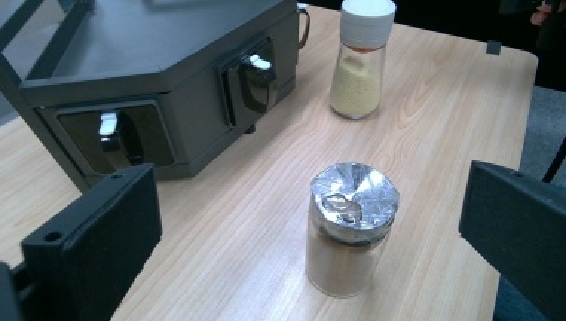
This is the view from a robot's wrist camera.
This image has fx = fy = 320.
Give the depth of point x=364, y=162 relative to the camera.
44.0 centimeters
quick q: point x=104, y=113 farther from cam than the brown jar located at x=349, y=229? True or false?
True
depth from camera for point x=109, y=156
31.2 centimeters
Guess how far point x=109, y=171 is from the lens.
36.5 centimeters
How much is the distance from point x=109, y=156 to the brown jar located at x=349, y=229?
23.8 centimeters
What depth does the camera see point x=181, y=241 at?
35.2 centimeters
